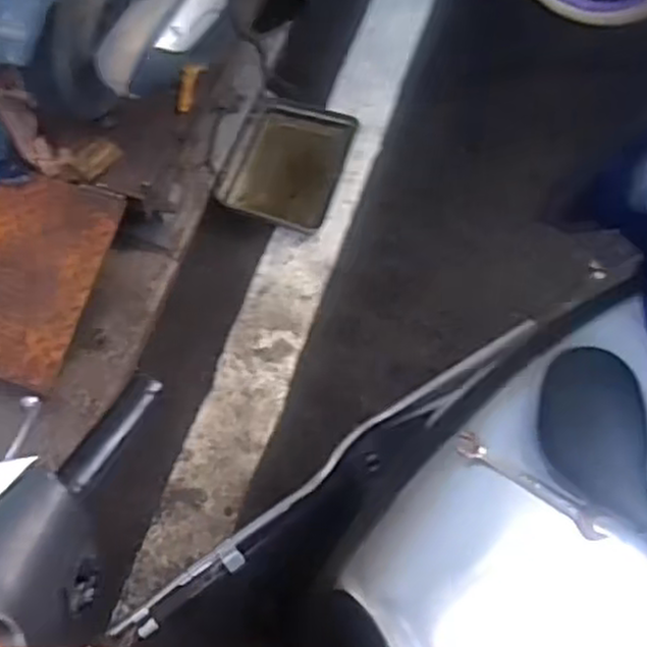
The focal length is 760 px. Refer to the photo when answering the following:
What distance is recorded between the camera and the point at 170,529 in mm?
1405

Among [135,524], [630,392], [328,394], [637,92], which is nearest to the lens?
[630,392]

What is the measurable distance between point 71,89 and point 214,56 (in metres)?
0.359

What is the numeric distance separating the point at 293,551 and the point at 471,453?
0.456 meters

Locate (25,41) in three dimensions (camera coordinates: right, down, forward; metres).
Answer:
(-0.486, -0.460, 1.201)

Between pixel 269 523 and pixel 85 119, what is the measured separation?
919 mm

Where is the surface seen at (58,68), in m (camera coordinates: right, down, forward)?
(-0.504, -0.484, 1.403)

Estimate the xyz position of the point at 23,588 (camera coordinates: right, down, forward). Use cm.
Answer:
(-18.1, 16.1, 44.2)

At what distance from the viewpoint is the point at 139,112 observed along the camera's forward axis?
151.1cm

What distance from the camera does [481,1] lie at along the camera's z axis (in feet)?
7.012

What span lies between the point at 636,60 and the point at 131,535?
172.1 cm

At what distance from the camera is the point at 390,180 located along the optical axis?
5.805 ft

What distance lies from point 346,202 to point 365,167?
0.122m

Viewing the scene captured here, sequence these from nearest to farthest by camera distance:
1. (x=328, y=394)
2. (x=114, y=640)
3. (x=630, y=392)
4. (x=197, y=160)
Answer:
1. (x=630, y=392)
2. (x=114, y=640)
3. (x=328, y=394)
4. (x=197, y=160)

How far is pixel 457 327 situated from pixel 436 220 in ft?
0.869

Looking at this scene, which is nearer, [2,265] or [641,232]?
[641,232]

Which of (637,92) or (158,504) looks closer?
(158,504)

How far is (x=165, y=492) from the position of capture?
1.437 meters

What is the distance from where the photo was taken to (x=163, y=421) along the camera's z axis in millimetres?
1480

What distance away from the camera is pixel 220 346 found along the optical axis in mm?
1574

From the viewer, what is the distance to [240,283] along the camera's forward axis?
163.1cm

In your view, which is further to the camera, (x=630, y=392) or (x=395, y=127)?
(x=395, y=127)

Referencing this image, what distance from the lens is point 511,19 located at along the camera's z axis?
2148 mm
